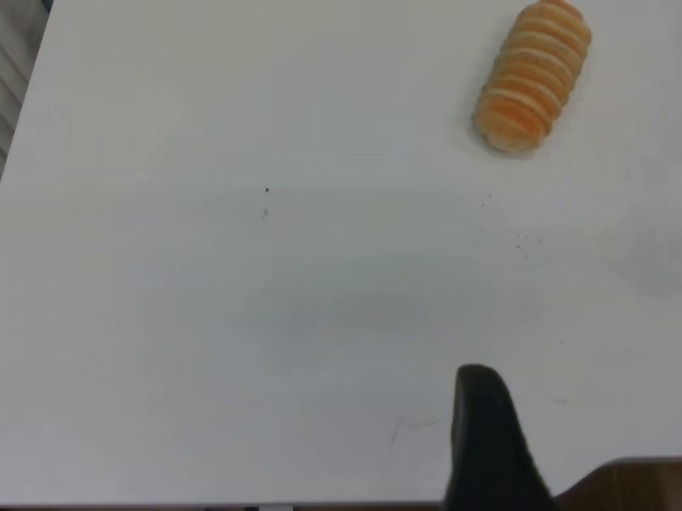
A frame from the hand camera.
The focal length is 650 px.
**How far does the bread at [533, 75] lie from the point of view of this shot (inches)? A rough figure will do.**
around 20 inches

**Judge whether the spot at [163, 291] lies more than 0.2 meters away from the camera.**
yep

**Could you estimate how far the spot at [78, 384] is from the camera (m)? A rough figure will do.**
around 0.45 meters

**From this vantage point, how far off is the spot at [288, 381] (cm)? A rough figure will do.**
around 44 centimeters

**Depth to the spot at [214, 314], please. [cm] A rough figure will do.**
around 47 centimeters

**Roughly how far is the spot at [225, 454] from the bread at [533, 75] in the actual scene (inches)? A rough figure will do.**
around 14 inches

